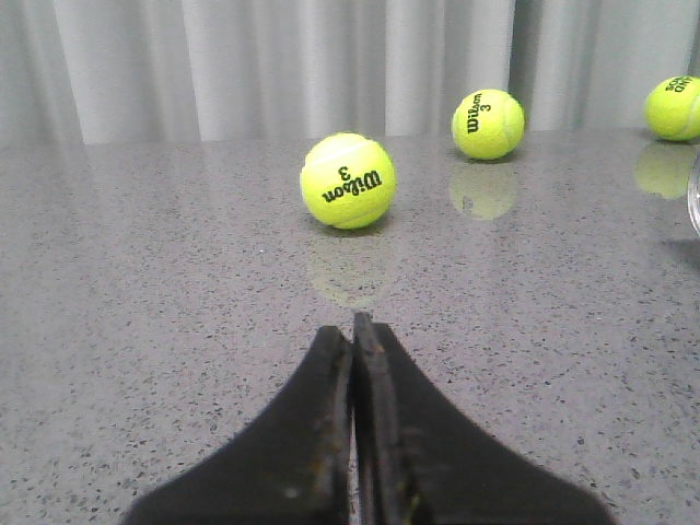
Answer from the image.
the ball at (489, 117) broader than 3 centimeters yes
